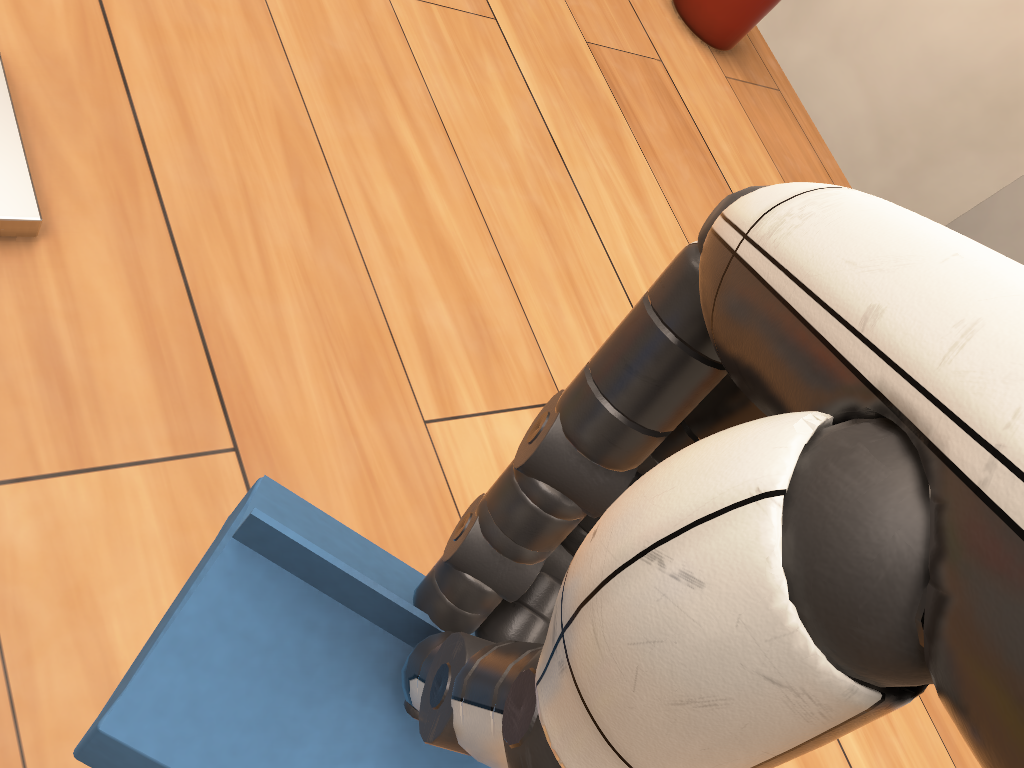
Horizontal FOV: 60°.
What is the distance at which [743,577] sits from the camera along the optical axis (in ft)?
0.334

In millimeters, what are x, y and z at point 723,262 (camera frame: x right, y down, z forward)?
(36, -21, 151)

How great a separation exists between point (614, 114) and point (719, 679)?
3.118 ft

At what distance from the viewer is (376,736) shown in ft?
0.765

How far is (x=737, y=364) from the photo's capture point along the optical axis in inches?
5.63

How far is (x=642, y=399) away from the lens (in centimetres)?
18.4

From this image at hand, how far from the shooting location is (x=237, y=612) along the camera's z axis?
224mm

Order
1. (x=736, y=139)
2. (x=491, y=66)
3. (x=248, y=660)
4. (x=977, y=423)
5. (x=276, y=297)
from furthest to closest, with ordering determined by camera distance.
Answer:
(x=736, y=139) → (x=491, y=66) → (x=276, y=297) → (x=248, y=660) → (x=977, y=423)

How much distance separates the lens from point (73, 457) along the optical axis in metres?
0.473

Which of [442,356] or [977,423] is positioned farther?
[442,356]

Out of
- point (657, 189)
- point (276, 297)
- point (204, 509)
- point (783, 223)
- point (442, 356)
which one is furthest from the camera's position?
point (657, 189)

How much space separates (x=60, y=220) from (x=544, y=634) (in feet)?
1.462

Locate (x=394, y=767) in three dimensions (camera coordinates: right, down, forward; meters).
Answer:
(-0.031, 0.102, 0.234)

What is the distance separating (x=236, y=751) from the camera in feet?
0.736

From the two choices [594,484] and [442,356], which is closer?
[594,484]

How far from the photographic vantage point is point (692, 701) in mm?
110

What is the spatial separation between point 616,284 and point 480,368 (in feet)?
0.708

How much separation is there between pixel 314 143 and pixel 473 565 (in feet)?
1.805

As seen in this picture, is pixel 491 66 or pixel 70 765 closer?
pixel 70 765

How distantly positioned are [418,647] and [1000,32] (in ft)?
6.710

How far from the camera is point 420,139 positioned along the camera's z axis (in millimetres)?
771

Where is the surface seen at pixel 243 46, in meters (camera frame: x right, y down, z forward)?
(-0.213, -0.268, 0.698)

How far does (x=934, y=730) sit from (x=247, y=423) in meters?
0.664
